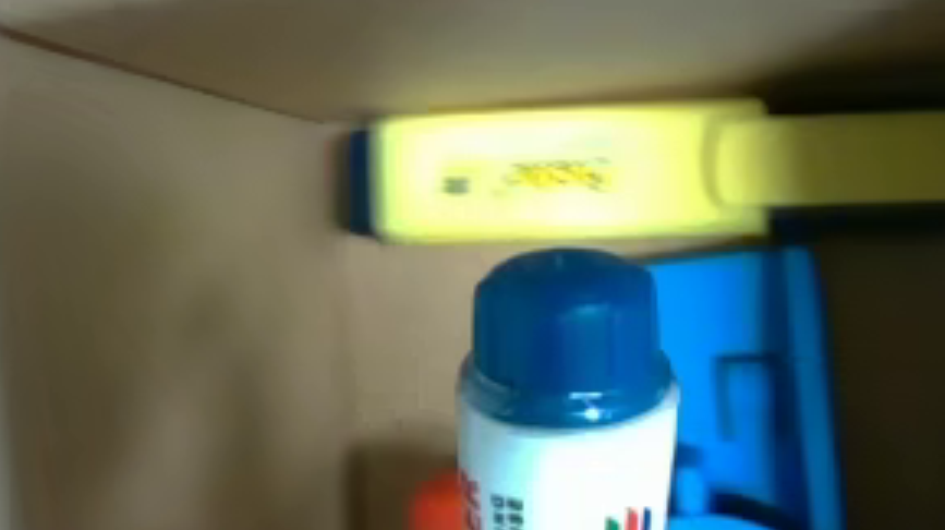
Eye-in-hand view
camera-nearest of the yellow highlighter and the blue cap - the blue cap
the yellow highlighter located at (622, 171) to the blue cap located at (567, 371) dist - 13 cm
